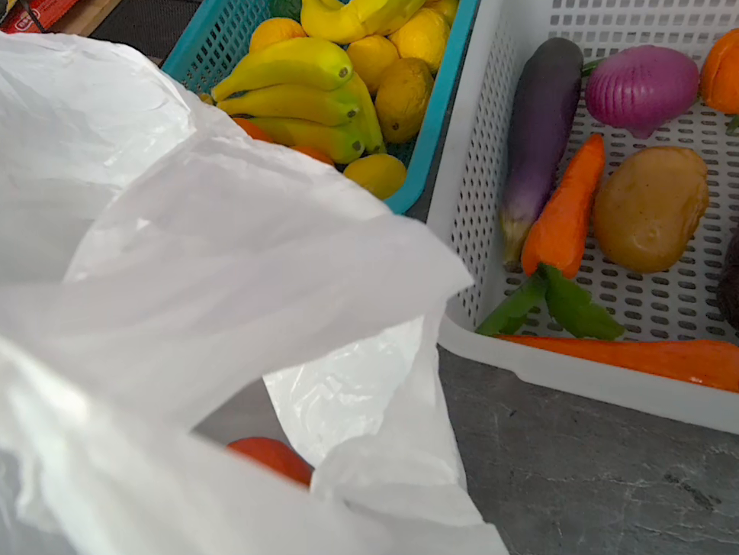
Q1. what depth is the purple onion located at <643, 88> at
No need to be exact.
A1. About 40 centimetres.

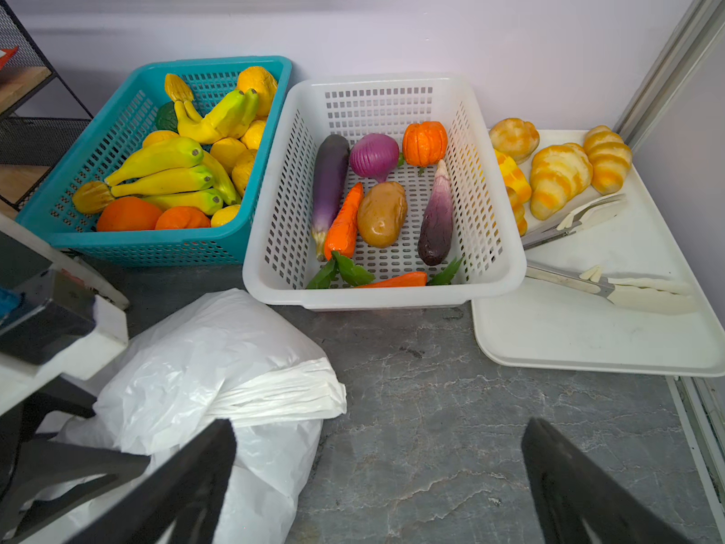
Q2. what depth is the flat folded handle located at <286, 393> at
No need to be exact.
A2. About 23 centimetres.

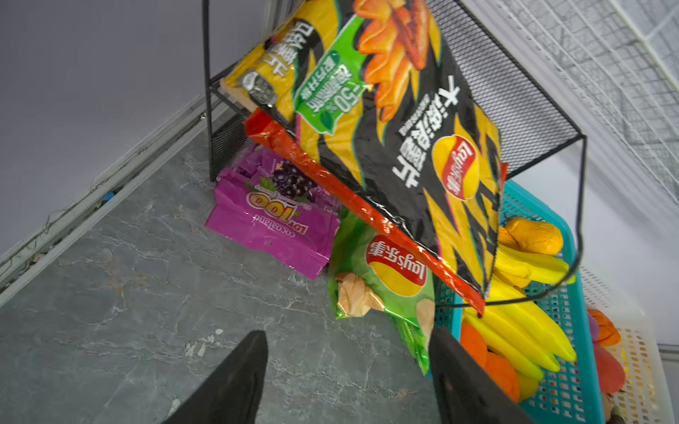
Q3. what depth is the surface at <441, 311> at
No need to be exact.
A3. About 30 centimetres.

